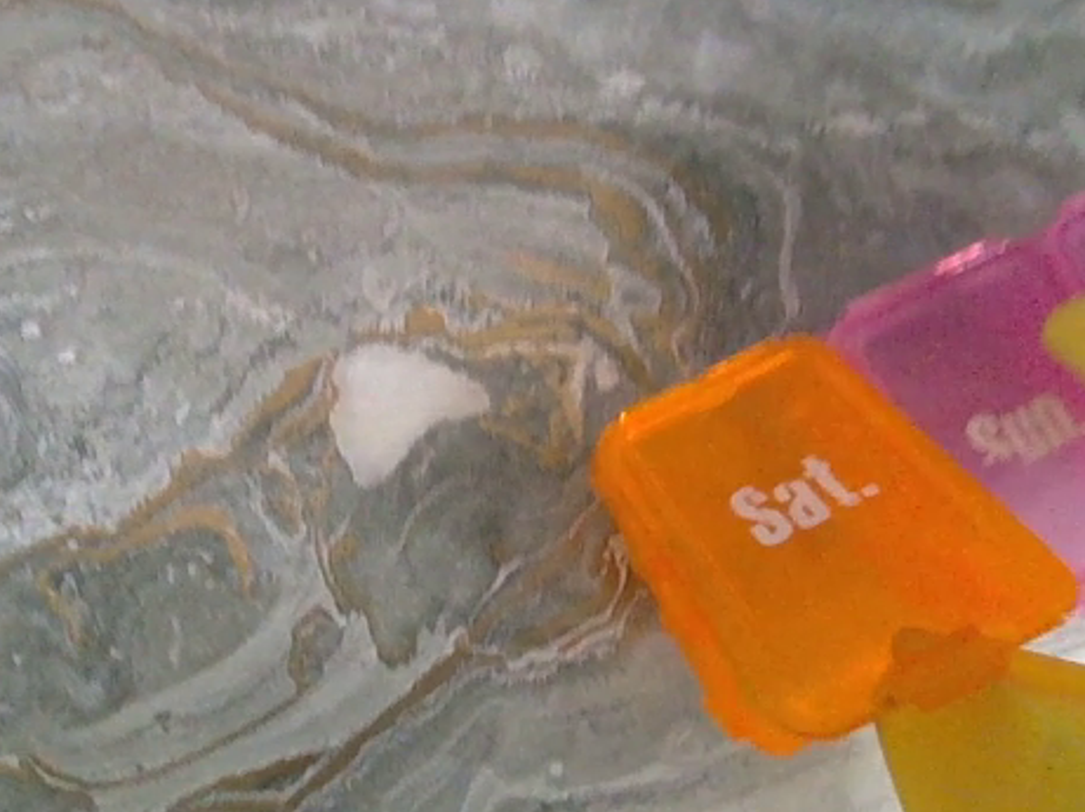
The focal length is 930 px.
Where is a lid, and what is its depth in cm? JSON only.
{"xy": [799, 526], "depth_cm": 8.7}
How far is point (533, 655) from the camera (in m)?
0.122
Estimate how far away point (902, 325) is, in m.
0.105
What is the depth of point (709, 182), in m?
0.132
